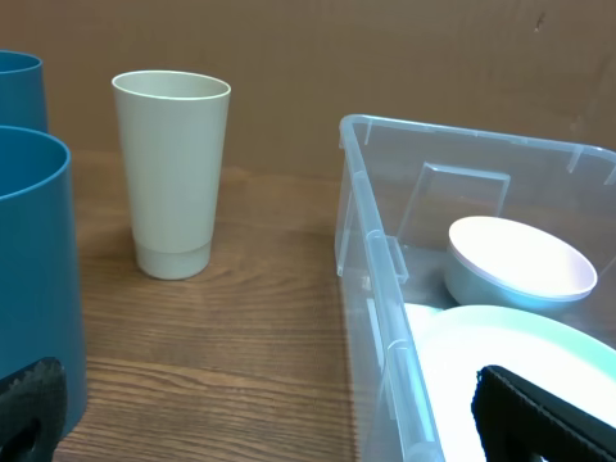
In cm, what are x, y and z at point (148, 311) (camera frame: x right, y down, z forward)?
(-13.1, 6.6, 33.2)

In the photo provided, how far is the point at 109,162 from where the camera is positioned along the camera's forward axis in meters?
0.57

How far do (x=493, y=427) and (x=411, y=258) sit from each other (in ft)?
1.22

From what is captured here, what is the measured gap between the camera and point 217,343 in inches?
12.44

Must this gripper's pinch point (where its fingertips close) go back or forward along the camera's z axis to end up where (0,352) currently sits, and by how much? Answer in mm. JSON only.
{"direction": "forward", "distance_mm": 79}

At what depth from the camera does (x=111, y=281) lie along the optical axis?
35.5cm

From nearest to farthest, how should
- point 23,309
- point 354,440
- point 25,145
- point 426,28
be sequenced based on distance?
1. point 23,309
2. point 25,145
3. point 354,440
4. point 426,28

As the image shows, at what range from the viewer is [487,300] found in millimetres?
354

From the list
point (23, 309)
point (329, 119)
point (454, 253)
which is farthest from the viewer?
point (329, 119)

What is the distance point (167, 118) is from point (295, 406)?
8.46 inches

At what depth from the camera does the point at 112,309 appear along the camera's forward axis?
1.071 feet

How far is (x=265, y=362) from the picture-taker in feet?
1.01

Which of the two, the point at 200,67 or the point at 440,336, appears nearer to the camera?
the point at 440,336

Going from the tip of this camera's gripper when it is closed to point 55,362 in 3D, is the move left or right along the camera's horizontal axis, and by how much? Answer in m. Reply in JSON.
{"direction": "left", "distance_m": 0.047}

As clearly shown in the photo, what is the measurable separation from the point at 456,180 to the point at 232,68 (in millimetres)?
315

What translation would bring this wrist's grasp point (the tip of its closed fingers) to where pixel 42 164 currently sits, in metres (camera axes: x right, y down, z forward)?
(-0.125, -0.067, 0.104)

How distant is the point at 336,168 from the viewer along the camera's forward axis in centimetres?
62.0

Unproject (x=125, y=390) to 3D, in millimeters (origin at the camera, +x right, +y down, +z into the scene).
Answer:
(-121, 106, 266)

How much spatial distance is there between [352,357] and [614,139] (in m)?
0.53

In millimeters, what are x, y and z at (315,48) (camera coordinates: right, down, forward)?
(8, -233, 533)

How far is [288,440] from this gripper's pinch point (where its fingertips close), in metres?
0.19

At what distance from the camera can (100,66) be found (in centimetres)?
53.6

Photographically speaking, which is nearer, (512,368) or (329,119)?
(512,368)

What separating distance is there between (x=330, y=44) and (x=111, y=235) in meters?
0.35

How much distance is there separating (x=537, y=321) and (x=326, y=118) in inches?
14.37

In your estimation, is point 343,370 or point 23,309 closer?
point 23,309

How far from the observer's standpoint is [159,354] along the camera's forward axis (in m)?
0.30
